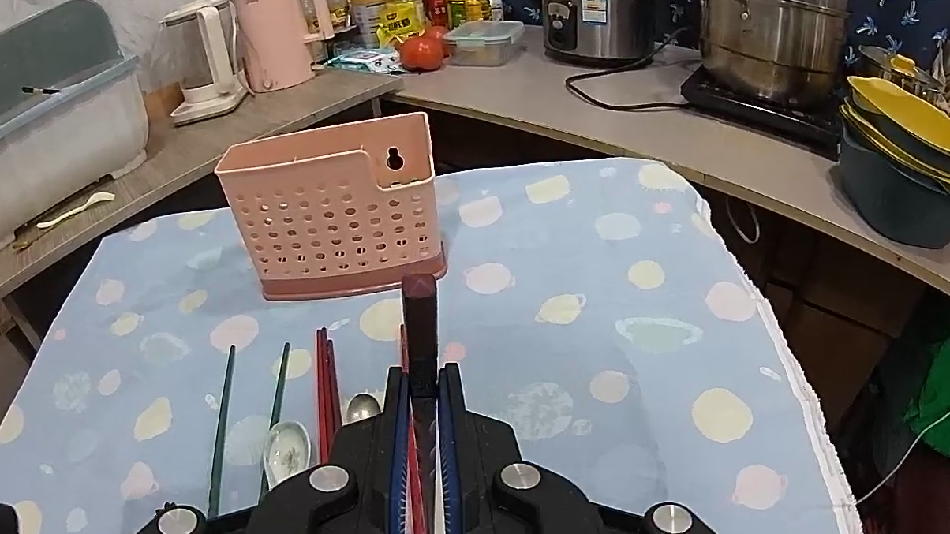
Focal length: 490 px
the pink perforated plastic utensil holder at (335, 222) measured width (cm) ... 18.2
